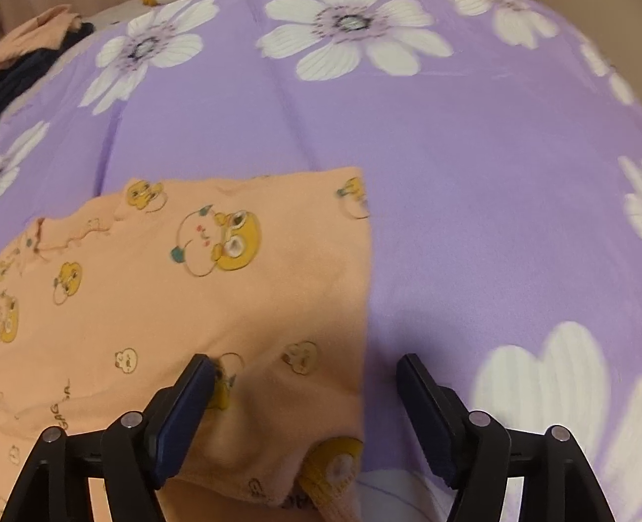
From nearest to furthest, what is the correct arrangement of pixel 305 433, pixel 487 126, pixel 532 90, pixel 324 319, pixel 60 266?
1. pixel 305 433
2. pixel 324 319
3. pixel 60 266
4. pixel 487 126
5. pixel 532 90

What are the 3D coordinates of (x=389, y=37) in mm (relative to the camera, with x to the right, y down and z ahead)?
(79, -253, 272)

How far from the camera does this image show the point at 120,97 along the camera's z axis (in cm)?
27.1

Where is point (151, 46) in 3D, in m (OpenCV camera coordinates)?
(-0.236, -0.313, 0.307)

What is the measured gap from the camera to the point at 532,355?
0.109m

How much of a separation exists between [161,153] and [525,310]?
253mm

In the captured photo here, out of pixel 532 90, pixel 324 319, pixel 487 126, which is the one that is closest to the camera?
pixel 324 319

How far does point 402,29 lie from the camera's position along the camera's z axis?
28.2cm

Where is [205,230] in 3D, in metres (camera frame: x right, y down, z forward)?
(-0.059, -0.016, 0.148)

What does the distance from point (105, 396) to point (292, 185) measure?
5.57 inches

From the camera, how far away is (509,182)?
16.5cm

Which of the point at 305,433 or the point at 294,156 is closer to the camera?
the point at 305,433

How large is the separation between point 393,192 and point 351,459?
131 mm

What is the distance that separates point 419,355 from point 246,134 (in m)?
0.178

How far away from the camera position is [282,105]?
215 millimetres

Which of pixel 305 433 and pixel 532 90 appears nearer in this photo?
pixel 305 433

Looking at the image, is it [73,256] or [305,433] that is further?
[73,256]

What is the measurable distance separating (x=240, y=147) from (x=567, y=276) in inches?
8.49

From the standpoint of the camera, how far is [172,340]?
117 millimetres

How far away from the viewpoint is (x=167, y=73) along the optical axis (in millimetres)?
273

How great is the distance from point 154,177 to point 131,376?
136mm

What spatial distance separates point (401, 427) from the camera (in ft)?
0.325

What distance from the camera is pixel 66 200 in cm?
18.5
